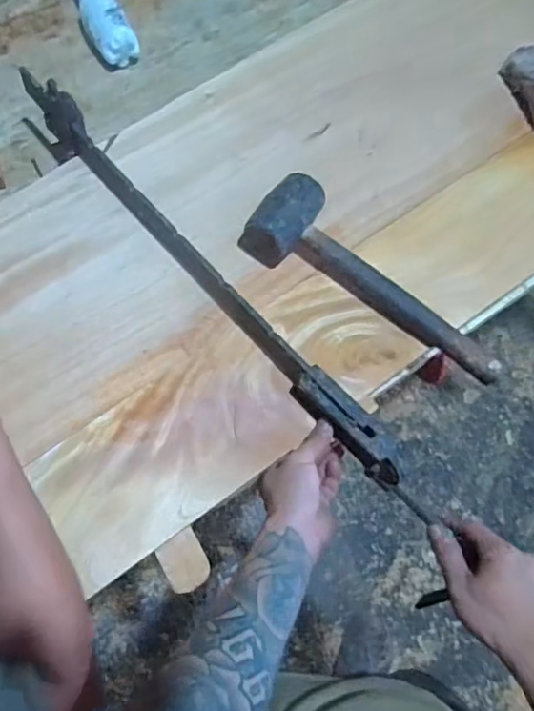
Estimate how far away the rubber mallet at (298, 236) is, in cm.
61.1
